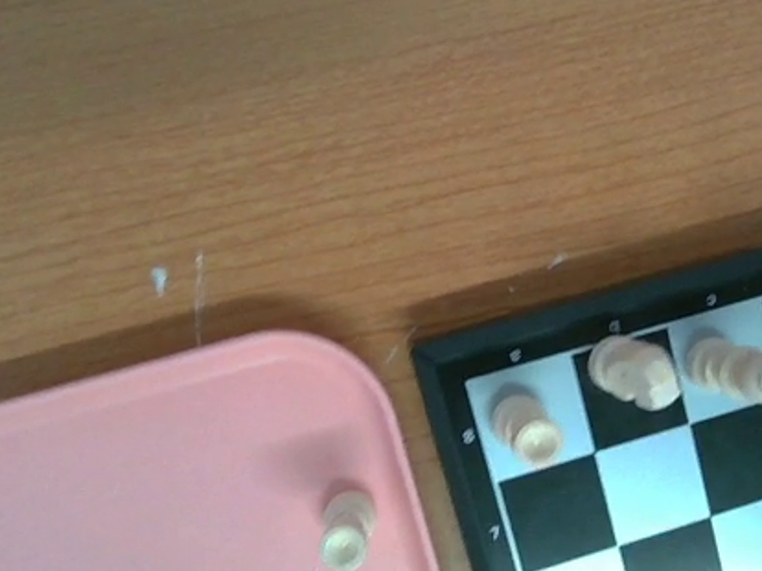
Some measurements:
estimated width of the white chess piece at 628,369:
0.017 m
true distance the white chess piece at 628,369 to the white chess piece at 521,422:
0.032 m
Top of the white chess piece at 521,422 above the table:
0.048 m
